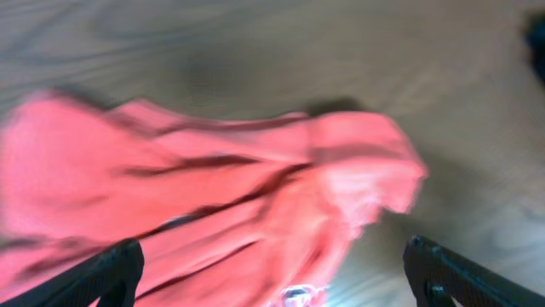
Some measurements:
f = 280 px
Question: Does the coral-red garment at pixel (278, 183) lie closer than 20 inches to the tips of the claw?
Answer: Yes

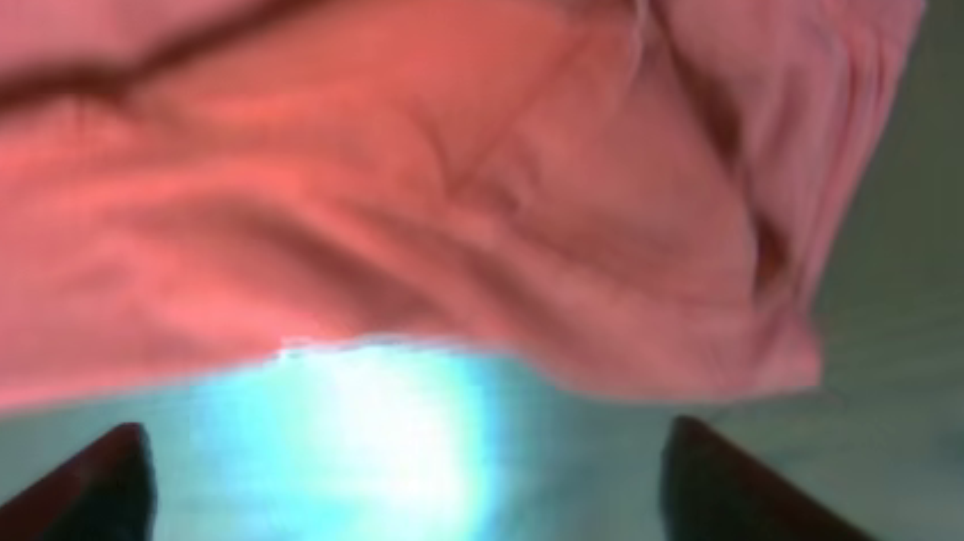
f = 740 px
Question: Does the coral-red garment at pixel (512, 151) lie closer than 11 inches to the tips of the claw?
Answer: Yes

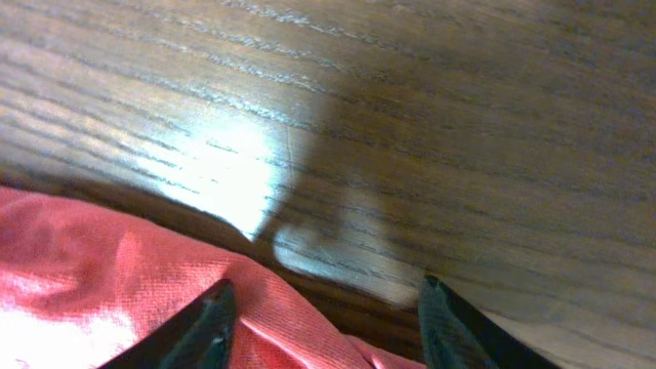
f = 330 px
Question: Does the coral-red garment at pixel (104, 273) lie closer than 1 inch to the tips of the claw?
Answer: No

